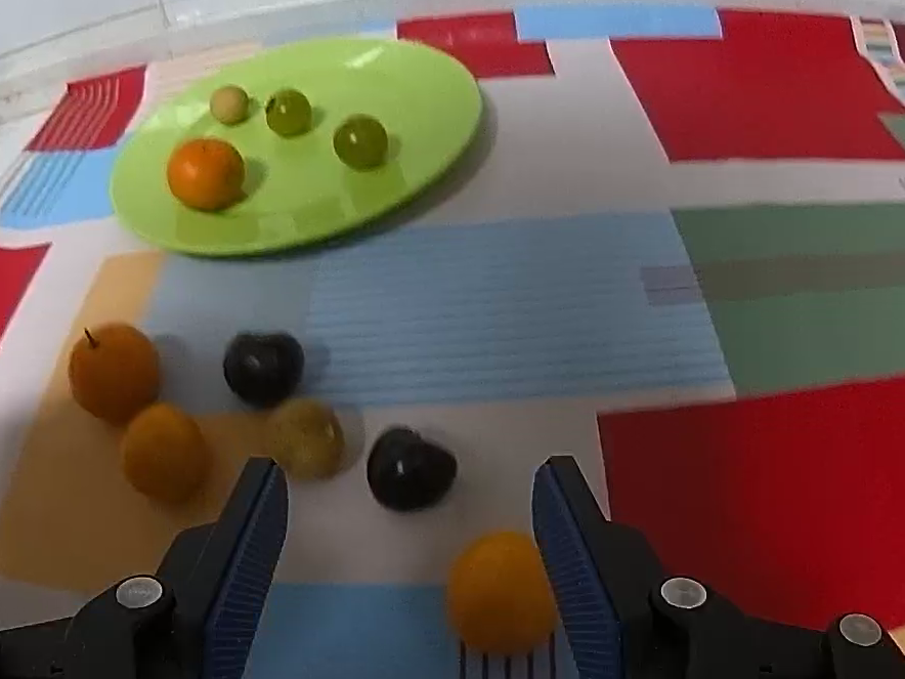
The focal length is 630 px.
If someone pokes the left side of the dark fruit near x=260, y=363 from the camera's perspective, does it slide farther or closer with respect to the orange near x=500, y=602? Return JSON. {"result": "closer"}
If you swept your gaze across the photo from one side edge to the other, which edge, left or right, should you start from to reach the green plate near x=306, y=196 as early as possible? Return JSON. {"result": "left"}
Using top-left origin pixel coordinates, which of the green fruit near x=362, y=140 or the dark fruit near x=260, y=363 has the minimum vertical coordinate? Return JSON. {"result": "the green fruit"}
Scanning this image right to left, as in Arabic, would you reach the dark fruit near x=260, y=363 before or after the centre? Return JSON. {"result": "after"}
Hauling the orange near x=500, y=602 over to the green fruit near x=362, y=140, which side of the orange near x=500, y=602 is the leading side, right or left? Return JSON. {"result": "left"}
